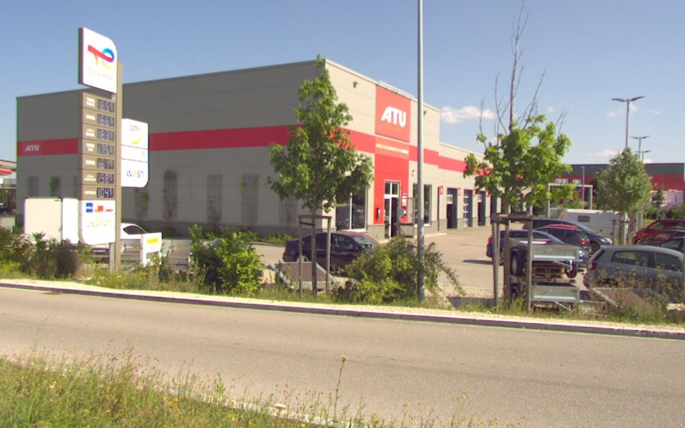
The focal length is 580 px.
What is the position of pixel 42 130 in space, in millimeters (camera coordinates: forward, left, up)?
(38619, 20398, 5537)

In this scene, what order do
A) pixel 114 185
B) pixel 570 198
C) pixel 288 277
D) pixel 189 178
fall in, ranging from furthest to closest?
pixel 189 178 > pixel 114 185 > pixel 288 277 > pixel 570 198

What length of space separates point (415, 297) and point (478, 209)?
5177 cm

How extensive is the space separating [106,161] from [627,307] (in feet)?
41.1

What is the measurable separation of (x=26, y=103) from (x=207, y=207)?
1787 centimetres

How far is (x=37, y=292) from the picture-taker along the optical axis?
12179 millimetres

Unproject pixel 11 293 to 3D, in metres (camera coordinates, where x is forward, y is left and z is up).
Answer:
(11.89, 6.93, -1.64)

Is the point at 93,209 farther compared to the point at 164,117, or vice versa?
the point at 164,117

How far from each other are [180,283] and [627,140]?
26.3 metres

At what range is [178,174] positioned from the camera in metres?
33.0

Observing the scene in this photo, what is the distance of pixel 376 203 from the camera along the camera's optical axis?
3437 centimetres

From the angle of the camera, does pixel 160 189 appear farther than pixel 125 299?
Yes

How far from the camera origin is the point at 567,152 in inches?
442

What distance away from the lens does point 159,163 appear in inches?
1323

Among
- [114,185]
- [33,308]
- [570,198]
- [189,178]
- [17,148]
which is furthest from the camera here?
[17,148]

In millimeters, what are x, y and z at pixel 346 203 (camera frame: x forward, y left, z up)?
(13209, -79, 234)

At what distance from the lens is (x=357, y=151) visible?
44.0ft

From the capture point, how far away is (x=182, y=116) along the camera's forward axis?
108 feet

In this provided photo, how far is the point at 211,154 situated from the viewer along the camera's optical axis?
31.9 metres

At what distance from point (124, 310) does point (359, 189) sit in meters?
5.66

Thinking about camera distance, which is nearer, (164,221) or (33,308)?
(33,308)

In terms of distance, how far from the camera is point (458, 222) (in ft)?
173

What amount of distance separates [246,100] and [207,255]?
18100 mm
